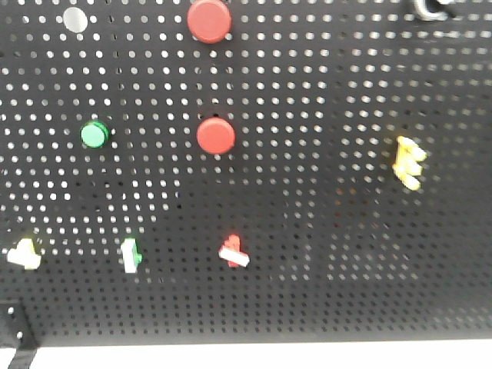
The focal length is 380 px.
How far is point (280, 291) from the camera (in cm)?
51.4
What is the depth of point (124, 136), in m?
0.409
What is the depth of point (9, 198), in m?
0.440
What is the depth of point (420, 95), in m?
0.402
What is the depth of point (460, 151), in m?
0.429
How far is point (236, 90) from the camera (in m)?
0.392
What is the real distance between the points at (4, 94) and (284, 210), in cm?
32.7
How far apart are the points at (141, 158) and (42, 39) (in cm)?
14.7
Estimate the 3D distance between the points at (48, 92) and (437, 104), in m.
0.409
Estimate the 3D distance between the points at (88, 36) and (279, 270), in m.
0.349
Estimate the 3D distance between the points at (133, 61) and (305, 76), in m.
0.174
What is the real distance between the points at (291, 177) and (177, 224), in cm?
14.9
